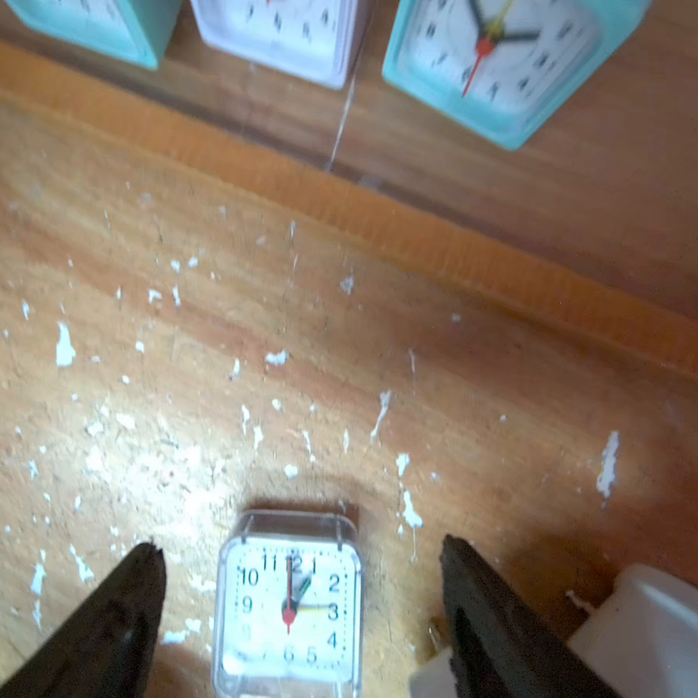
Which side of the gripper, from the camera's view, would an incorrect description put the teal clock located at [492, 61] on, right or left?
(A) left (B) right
A
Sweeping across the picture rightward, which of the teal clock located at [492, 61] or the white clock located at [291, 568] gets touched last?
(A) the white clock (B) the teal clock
B
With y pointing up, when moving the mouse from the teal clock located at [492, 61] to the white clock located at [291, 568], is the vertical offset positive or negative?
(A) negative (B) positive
A
